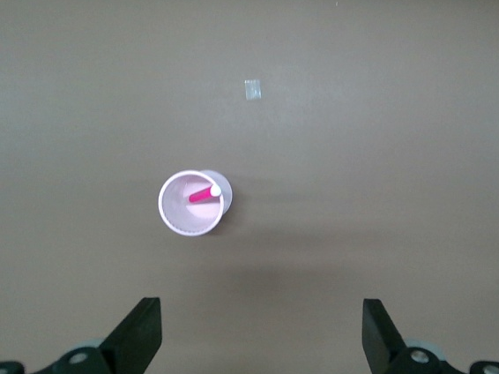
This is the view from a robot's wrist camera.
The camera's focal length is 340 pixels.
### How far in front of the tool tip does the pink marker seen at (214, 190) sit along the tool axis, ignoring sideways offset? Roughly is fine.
12in

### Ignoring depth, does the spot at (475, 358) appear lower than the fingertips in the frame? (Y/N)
Y

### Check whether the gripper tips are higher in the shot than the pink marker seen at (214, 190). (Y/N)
N

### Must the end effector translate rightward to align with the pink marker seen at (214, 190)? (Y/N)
N

